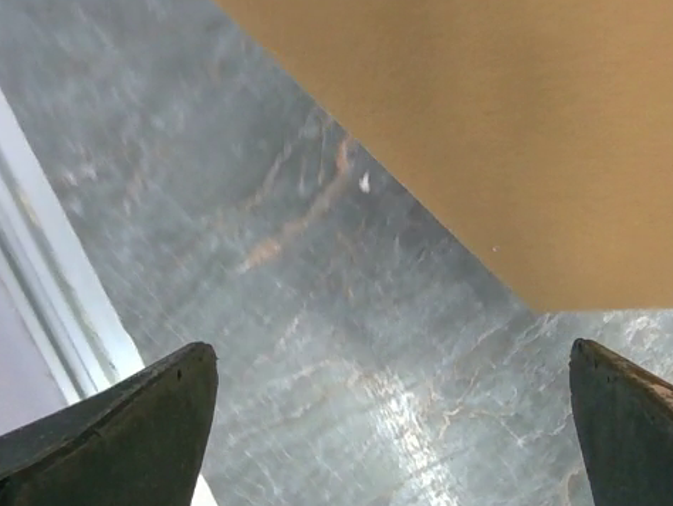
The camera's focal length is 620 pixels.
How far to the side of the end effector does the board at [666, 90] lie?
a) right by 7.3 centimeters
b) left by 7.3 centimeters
a
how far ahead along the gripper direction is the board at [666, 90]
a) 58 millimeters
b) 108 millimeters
a
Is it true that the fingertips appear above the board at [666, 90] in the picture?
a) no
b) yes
a
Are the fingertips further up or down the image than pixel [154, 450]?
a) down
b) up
b
